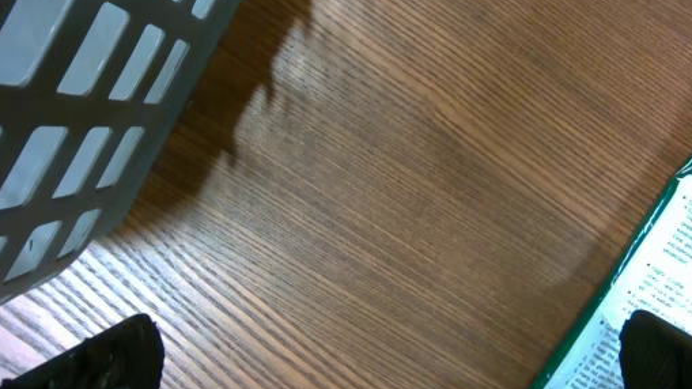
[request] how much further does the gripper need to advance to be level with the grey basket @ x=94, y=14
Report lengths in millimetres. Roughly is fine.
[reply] 62 millimeters.
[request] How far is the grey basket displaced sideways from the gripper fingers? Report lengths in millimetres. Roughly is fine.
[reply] Left: 84 millimeters.
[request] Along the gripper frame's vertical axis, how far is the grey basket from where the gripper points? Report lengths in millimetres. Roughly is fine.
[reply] Up: 61 millimeters.
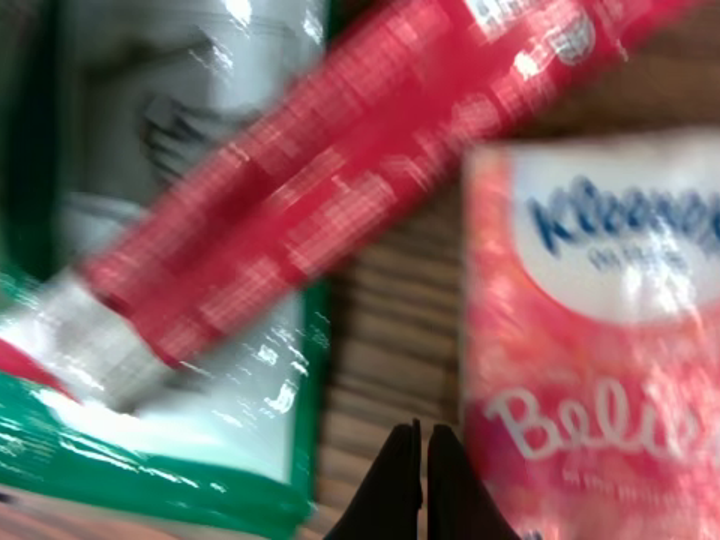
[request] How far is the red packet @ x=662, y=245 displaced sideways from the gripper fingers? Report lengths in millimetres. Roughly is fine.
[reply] Right: 36 millimeters.
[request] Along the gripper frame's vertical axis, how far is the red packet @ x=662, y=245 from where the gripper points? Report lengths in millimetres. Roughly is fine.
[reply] Up: 44 millimeters.
